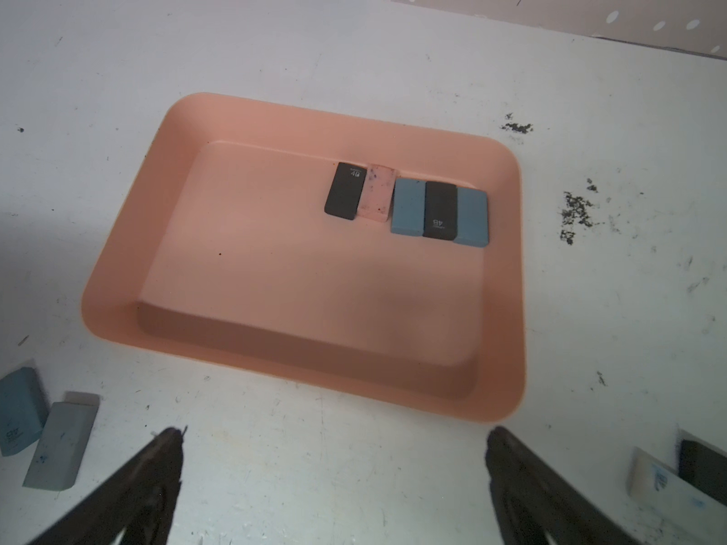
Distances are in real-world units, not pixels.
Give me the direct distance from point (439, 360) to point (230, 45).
35 centimeters
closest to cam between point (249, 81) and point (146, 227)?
Point (146, 227)
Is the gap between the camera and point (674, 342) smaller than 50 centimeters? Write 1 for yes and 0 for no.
1
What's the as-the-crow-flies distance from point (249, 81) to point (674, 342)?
41 centimeters
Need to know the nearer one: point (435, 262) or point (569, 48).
Point (435, 262)
